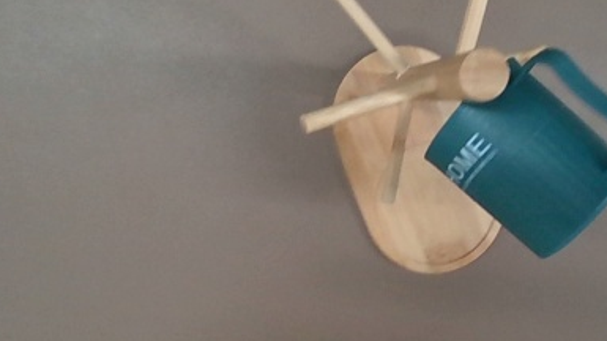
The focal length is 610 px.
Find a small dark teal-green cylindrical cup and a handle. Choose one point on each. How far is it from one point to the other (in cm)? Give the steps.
Small dark teal-green cylindrical cup: at (519, 150), depth ≈ 33.3 cm
Handle: at (554, 59), depth ≈ 33.0 cm
Difference across the image ≈ 5.3 cm
Depth difference = 33.3 - 33.0 = 0.3 cm
Total distance = √(difference across the image² + depth difference²) = √(5.3² + 0.3²) = 5.3 cm
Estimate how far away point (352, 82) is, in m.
0.547
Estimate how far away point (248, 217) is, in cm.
57.2
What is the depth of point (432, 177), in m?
0.577
